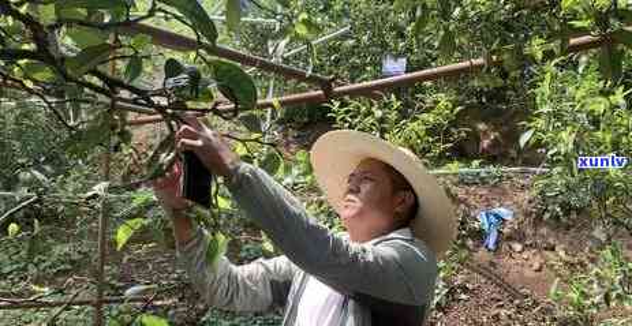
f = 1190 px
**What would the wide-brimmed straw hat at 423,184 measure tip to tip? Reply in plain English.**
Somewhere around 0.38 m.

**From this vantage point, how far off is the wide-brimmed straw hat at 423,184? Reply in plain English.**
Its depth is about 2.72 m.

